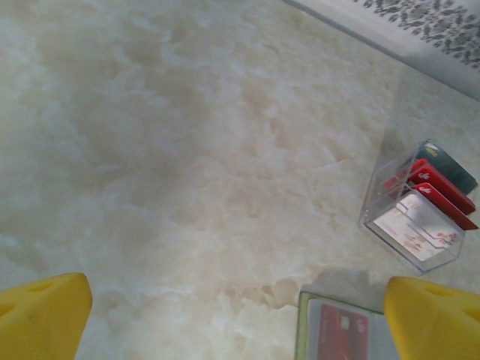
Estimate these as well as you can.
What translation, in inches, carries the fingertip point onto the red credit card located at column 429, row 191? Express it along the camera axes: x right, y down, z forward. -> [8.4, -1.0, 9.0]
